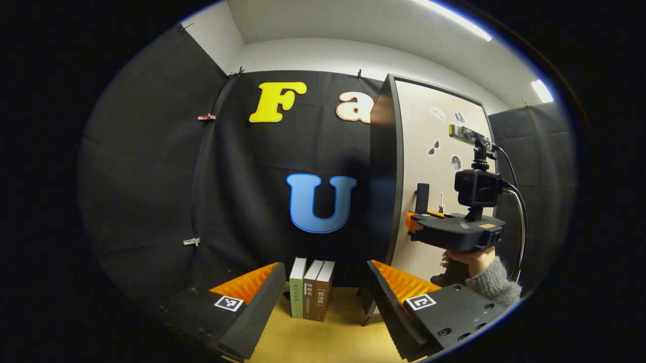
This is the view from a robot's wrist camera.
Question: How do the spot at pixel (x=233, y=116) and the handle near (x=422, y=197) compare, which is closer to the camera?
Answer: the handle near (x=422, y=197)

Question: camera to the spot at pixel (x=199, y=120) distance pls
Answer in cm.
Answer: 62.8 cm

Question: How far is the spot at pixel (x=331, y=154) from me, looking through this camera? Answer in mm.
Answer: 810 mm

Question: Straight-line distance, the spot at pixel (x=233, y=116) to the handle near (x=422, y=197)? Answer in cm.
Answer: 92.7 cm

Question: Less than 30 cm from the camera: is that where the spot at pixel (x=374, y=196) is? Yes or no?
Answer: no

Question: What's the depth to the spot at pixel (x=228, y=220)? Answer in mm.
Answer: 713 mm

